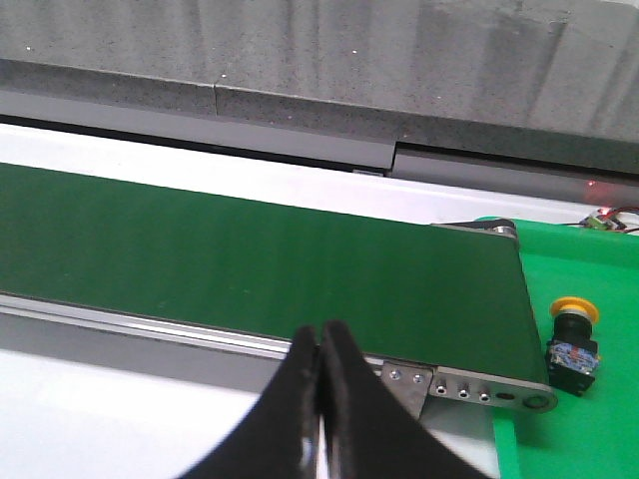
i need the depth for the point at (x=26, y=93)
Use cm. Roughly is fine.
Its depth is about 62cm.
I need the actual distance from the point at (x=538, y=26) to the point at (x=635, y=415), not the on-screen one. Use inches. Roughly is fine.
The distance is about 27in.
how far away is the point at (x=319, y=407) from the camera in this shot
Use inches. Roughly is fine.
Around 3in.
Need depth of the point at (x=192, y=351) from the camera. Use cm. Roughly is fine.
Depth: 41cm.
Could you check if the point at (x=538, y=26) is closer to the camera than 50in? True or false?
true
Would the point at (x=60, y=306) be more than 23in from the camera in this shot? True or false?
false
